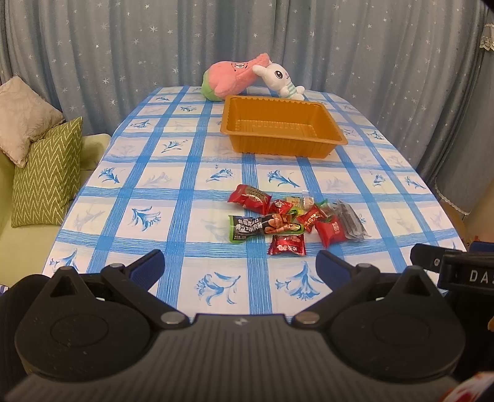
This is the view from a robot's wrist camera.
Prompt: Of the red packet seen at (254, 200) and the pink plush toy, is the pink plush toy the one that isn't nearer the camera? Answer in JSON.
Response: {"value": "yes"}

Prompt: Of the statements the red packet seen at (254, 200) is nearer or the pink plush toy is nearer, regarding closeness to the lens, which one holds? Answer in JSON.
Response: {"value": "the red packet is nearer"}

